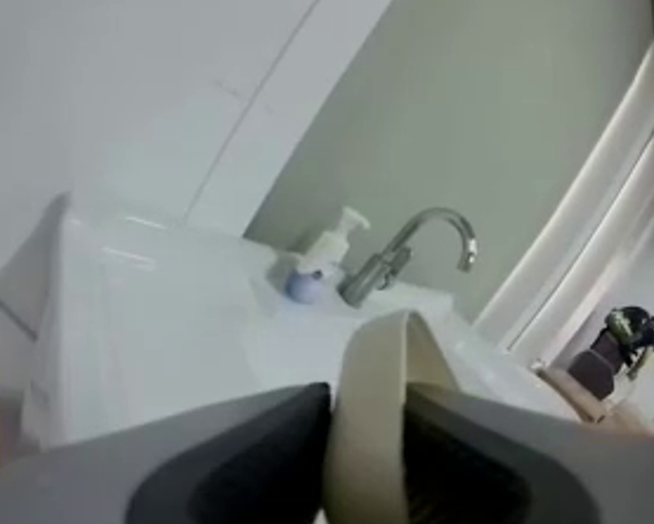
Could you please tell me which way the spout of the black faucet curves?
The faucet is actually silver rather than black, and its spout curves over and then downward.
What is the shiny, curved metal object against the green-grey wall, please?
It is a faucet.
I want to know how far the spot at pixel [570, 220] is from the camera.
approximately 1515 millimeters
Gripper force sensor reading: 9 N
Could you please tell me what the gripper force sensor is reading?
The gripper force sensor is reading 9 N.
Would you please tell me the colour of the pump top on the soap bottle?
White
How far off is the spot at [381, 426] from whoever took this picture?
approximately 96 millimeters
